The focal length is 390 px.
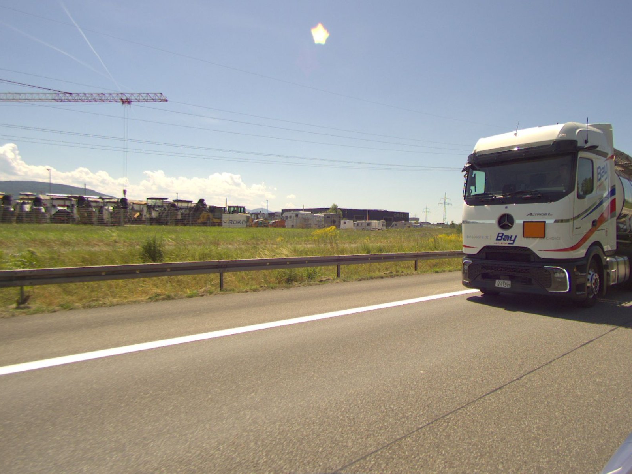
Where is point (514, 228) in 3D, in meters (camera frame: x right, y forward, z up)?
(4.16, 8.03, 0.17)

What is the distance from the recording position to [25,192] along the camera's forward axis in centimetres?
4740

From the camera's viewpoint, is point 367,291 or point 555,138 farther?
point 367,291

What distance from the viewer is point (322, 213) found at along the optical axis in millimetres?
68448

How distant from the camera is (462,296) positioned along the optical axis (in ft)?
29.6

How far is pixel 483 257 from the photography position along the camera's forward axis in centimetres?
855

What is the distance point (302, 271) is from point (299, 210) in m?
49.3

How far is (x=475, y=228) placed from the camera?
29.0ft

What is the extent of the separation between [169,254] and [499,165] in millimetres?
10270

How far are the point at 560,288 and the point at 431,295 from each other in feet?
9.35

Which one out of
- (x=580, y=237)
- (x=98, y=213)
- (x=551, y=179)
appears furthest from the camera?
(x=98, y=213)

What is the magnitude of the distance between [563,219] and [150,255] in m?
11.5

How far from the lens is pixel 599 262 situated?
8.05m

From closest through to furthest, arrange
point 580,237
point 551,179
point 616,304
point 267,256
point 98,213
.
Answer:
point 580,237 → point 616,304 → point 551,179 → point 267,256 → point 98,213

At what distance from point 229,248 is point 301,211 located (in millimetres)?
47935

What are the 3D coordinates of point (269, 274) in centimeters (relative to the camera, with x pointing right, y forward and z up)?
(-151, 1315, -121)

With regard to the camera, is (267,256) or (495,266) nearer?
(495,266)

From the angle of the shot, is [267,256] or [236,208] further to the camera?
[236,208]

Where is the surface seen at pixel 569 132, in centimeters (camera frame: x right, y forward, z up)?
(501, 750, 199)

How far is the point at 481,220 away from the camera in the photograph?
341 inches

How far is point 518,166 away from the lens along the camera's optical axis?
32.2ft

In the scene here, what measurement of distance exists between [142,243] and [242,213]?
132 ft

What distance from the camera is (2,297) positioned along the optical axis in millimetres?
9724
